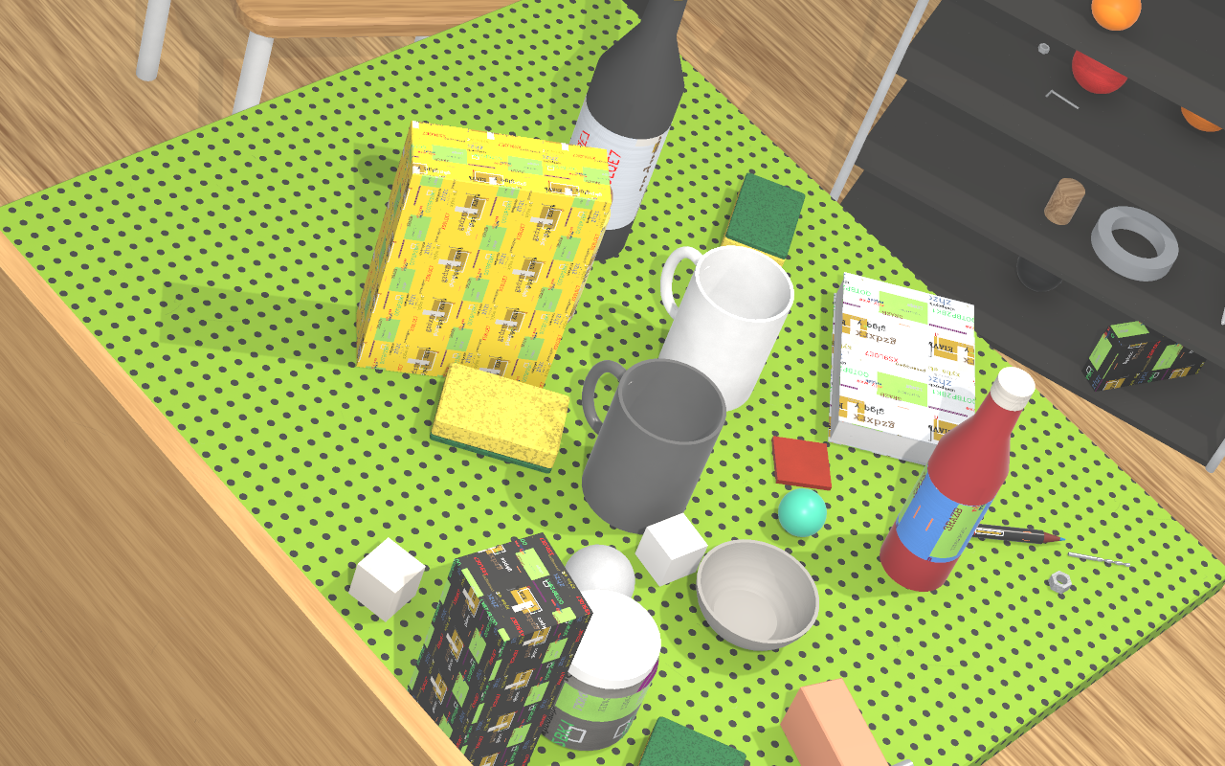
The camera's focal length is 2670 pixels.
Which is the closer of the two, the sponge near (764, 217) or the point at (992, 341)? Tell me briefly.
Should be the sponge near (764, 217).
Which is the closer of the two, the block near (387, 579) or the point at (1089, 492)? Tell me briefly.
Should be the block near (387, 579).
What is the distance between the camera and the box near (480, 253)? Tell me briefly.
Around 2.09m.
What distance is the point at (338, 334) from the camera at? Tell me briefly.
The depth is 2.20m.
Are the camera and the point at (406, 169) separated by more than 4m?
no
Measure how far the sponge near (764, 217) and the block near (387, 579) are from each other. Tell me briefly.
That's roughly 0.58m.
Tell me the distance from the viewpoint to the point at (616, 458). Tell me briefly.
2.10m from the camera.
